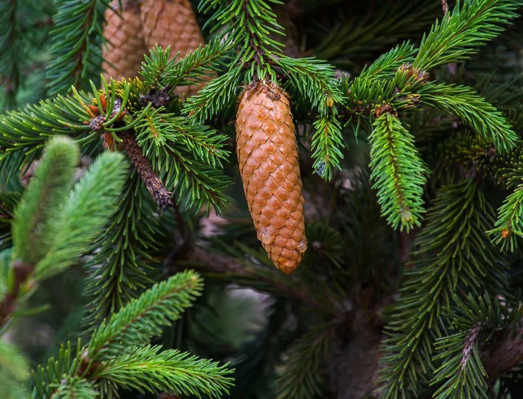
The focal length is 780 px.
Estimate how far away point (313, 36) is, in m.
0.698
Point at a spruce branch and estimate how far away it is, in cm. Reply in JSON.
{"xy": [121, 254], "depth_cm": 55.6}
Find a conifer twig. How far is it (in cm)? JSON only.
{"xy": [146, 171], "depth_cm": 50.3}
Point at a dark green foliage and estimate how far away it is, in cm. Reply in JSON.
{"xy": [397, 172], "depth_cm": 45.3}
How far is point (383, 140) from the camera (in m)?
0.467
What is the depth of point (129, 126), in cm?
49.4
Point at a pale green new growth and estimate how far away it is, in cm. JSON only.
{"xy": [166, 372], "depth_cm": 46.5}
